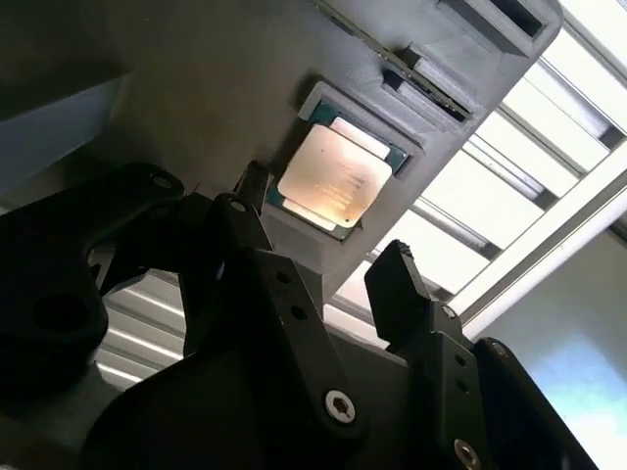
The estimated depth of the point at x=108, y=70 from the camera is 0.160 m.
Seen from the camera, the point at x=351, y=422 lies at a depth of 0.061 m.
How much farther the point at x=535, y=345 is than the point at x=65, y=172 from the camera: 1.270 m.
